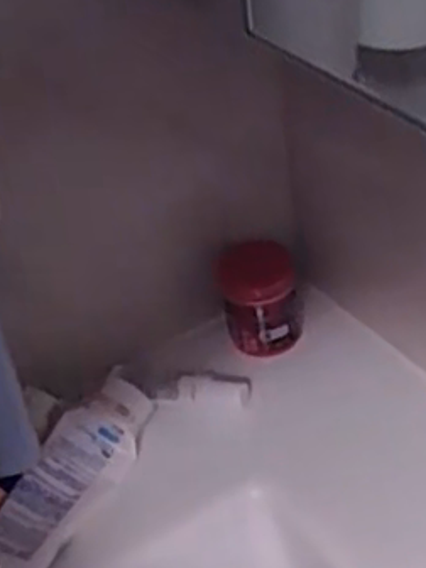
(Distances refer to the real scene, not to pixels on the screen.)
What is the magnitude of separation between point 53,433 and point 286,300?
0.560 feet

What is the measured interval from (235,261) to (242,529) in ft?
0.601

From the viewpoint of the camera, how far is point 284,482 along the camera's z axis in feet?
1.948

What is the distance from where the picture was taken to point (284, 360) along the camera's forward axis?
26.67 inches

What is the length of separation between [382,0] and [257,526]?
0.310 m

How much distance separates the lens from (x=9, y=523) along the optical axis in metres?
0.570

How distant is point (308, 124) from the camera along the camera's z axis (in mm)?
572

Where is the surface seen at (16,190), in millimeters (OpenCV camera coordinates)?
(-123, -59, 618)

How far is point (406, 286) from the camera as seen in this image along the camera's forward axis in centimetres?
63.7

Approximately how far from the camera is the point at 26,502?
0.578 m

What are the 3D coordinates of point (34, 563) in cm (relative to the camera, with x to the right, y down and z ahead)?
(-9.9, 15.5, 54.4)

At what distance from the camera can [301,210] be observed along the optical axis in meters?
0.651

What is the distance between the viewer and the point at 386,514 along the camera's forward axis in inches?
22.66

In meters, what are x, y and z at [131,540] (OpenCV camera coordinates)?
(-0.047, 0.147, 0.561)

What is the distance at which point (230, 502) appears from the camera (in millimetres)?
583
